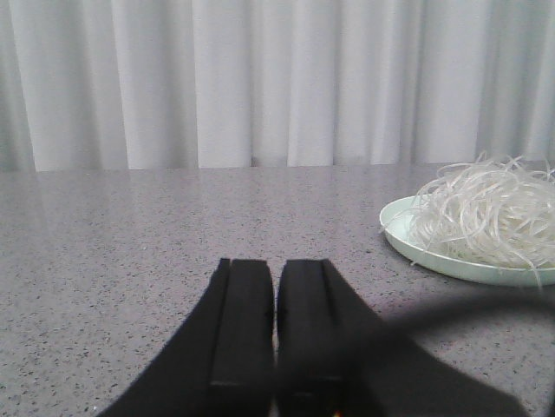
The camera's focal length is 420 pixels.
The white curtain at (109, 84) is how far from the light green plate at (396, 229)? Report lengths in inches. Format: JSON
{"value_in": 21.2}

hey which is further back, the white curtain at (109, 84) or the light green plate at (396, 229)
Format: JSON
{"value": "white curtain"}

